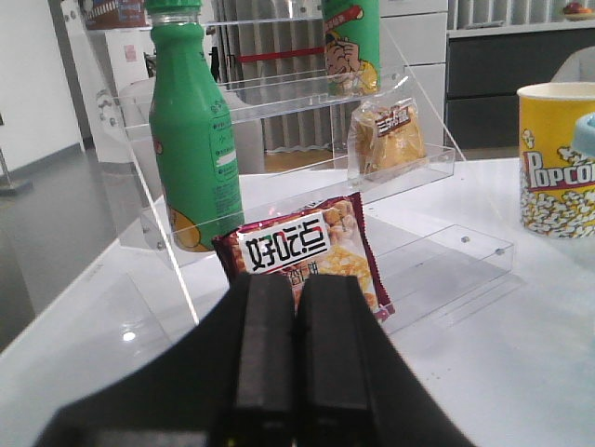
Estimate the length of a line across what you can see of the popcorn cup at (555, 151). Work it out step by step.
Physical size ≈ 19.6 cm
Endpoints: (555, 83), (555, 237)
Size in the image = 237 - 83 = 154 px
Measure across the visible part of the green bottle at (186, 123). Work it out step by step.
Physical size ≈ 6.4 cm
Endpoints: (151, 129), (231, 117)
Size in the image = √((231 - 151)² + (129 - 117)²) = 81 px
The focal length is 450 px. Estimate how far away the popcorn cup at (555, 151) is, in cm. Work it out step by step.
Depth = focal length × physical size / size in the image = 450 × 19.6 / 154 = 57.3 cm
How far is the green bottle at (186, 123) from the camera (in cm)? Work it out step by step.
Depth = focal length × physical size / size in the image = 450 × 6.4 / 81 = 35.6 cm
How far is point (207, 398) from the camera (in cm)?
6.8
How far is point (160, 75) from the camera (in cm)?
35.8
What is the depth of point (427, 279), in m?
0.51
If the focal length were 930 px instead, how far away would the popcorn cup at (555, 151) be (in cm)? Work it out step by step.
Depth = focal length × physical size / size in the image = 930 × 19.6 / 154 = 118.4 cm
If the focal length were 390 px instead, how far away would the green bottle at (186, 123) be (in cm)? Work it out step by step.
Depth = focal length × physical size / size in the image = 390 × 6.4 / 81 = 30.8 cm
